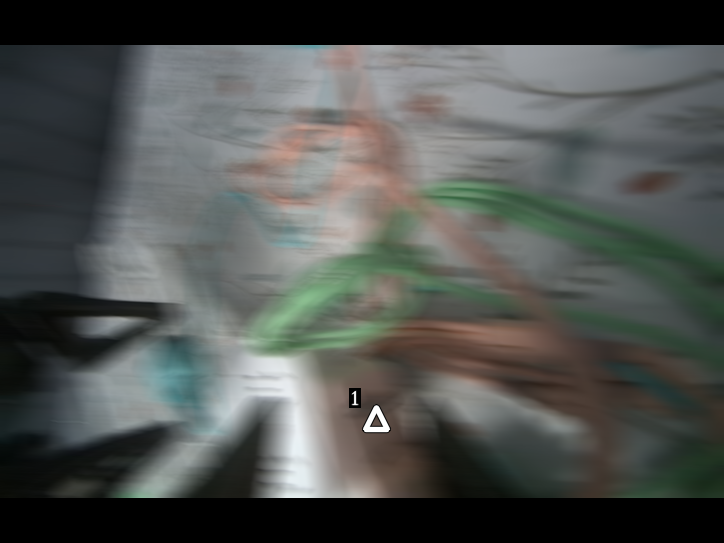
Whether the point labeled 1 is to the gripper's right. Yes.
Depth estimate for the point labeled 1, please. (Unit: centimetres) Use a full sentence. Along the camera's viewing axis, the point labeled 1 is 9.7 centimetres out.
